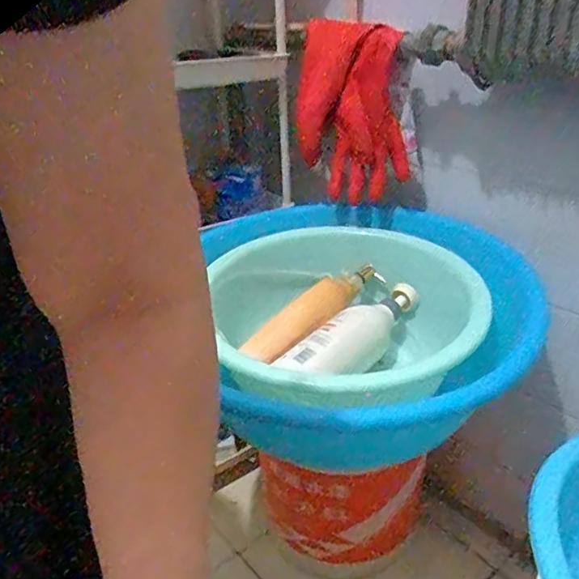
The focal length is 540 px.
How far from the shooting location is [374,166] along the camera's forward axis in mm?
810

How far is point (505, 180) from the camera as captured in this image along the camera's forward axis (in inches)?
26.03

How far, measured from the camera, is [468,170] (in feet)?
2.457

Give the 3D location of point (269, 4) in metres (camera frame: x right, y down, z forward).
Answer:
(-0.029, -0.411, 0.776)

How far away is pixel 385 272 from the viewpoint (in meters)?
0.821

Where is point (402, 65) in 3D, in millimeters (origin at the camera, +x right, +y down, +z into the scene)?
(156, -309, 744)

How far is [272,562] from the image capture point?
880 mm

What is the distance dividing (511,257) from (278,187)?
1.255ft

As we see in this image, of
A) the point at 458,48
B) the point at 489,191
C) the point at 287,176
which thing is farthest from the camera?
the point at 287,176

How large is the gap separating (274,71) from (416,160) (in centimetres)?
25.3

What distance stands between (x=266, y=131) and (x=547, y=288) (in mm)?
483

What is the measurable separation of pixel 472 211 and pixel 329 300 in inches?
9.54

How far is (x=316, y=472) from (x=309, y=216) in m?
0.392

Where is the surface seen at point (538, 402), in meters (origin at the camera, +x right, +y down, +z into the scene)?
(0.374, 0.170, 0.808)

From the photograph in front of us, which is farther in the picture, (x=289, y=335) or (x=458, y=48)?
(x=289, y=335)

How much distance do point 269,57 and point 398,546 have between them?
2.700 feet

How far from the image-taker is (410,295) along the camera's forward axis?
777mm

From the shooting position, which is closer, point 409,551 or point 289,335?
point 289,335

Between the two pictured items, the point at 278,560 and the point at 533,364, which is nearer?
the point at 533,364

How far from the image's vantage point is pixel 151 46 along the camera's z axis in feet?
0.928

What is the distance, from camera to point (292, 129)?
0.849m

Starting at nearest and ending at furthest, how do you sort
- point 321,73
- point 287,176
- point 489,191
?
point 489,191 < point 321,73 < point 287,176

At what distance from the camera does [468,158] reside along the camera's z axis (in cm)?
73.7
